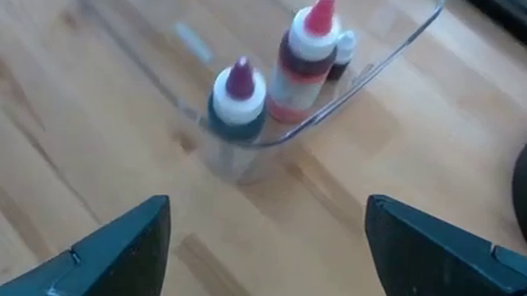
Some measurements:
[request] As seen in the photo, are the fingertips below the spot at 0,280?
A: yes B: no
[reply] B: no
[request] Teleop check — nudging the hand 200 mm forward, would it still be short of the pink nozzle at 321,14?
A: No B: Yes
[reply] A: No
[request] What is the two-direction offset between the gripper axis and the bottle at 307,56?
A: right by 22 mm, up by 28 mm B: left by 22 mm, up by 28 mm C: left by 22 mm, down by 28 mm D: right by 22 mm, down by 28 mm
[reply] A: right by 22 mm, up by 28 mm
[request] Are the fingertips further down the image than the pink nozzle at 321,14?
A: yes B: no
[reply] A: yes
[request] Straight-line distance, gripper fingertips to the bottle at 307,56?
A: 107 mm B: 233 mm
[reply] A: 107 mm
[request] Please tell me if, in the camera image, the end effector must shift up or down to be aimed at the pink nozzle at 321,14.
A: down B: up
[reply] B: up
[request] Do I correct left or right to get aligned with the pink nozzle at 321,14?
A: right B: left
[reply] A: right
